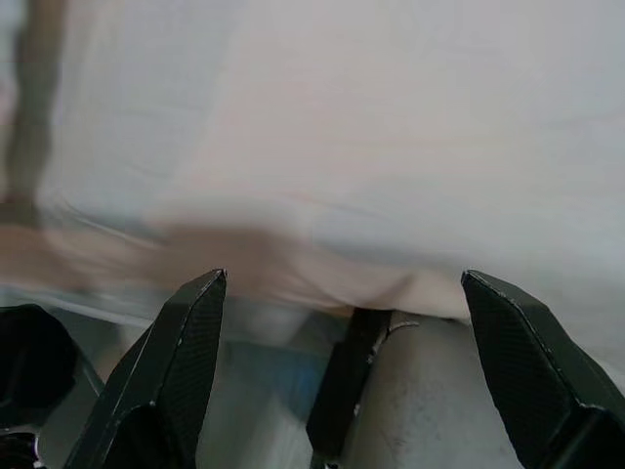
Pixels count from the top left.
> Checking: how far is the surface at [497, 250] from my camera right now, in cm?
13.5 cm
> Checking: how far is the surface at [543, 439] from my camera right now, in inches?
2.9 in
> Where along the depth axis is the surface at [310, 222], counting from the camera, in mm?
148 mm
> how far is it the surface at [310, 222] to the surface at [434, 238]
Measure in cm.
4.5 cm
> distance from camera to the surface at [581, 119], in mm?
125 mm
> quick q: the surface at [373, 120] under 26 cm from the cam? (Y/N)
Y
